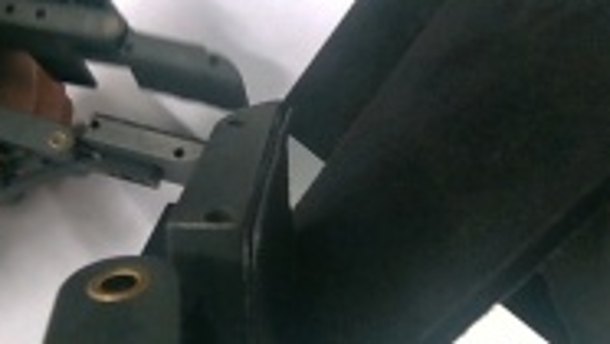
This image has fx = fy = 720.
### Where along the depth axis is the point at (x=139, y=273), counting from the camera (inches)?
That's 2.8 in.

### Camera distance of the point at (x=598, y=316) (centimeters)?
Approximately 7.9 cm.

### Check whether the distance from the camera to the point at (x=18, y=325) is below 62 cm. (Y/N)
Y

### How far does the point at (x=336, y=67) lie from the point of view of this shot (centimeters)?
Roughly 22.0 cm.

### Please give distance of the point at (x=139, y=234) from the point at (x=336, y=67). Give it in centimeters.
My estimate is 9.3 cm.

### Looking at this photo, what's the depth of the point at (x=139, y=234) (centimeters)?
25.5 cm.

